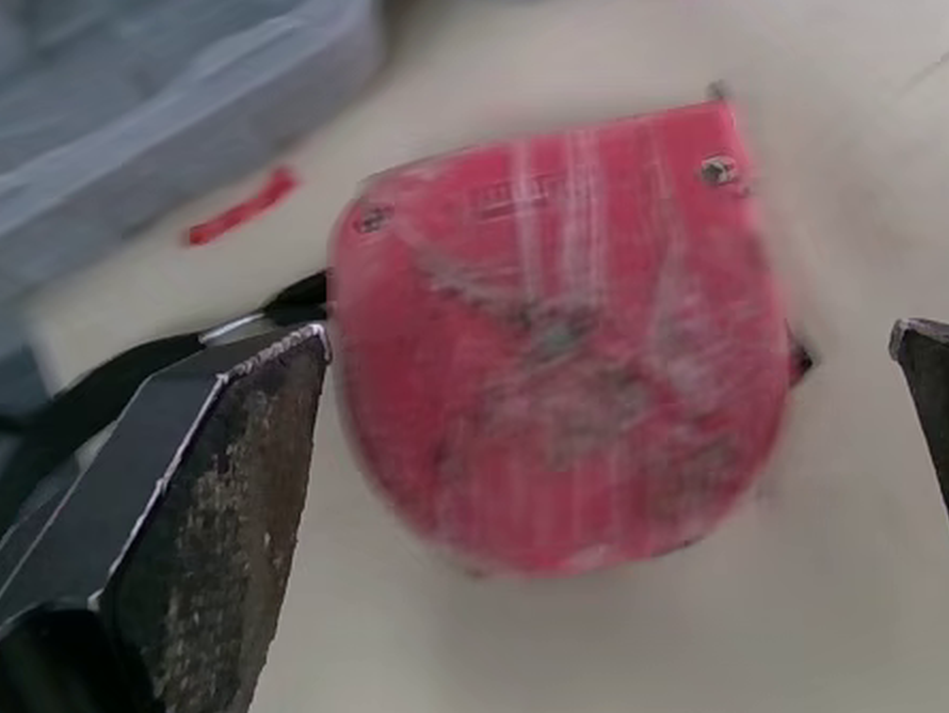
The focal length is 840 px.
Tell me the width of the tape measure in the real world.
=> 0.053 m wide.
please estimate depth for the tape measure
=> The depth is 0.099 m.
